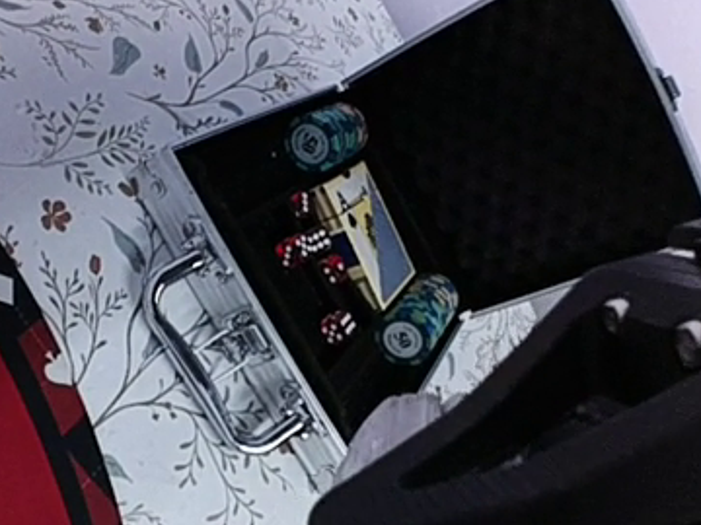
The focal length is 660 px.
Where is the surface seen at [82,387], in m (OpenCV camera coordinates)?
(-0.112, 0.051, 0.258)

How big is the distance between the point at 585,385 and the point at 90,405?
213 mm

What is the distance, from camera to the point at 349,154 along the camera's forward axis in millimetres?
449

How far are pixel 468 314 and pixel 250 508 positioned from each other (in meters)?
0.252

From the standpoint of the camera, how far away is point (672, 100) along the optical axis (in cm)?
37.4

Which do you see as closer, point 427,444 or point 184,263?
point 427,444

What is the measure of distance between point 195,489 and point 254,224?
150mm

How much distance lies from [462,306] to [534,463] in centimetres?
42.7

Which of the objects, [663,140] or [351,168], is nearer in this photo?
[663,140]

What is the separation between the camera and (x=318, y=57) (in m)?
0.544

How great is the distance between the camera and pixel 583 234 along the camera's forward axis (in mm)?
444

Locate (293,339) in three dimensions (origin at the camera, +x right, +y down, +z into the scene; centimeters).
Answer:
(-2.8, 3.8, 32.5)

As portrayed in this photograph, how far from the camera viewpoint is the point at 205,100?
1.306ft

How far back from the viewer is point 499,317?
25.96 inches

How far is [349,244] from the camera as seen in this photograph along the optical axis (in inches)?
16.59

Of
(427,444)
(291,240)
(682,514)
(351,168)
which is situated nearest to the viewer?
(682,514)

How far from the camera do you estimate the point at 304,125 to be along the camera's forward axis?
425 mm

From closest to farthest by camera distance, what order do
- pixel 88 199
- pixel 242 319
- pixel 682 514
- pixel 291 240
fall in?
pixel 682 514
pixel 88 199
pixel 242 319
pixel 291 240

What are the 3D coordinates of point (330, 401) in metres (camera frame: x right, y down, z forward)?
(-0.010, 0.071, 0.332)

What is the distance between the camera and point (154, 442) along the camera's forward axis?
278 millimetres

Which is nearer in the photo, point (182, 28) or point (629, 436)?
point (629, 436)

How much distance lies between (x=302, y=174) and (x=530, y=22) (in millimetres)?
178

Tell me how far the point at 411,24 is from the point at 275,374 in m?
0.587
